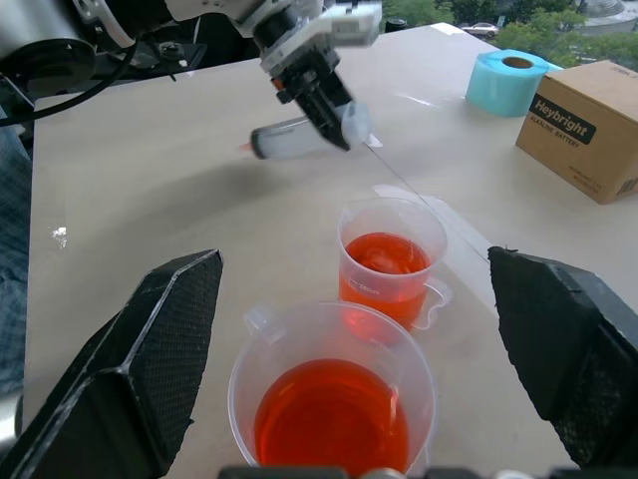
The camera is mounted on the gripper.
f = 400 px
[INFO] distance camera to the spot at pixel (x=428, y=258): 275 mm.
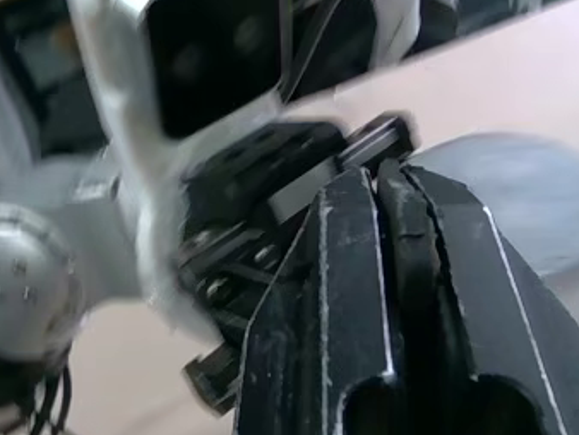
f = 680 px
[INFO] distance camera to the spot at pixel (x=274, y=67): 177 mm.
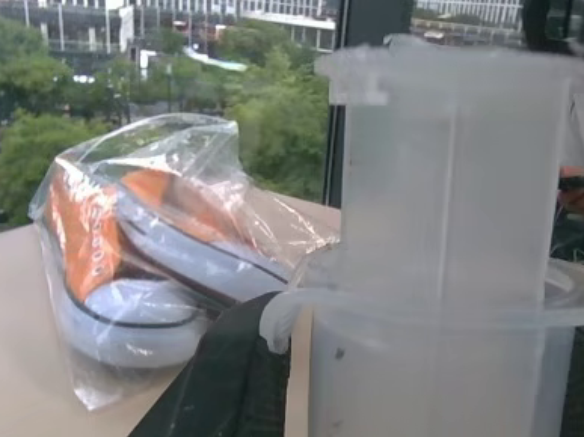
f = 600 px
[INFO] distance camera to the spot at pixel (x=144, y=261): 348 mm.
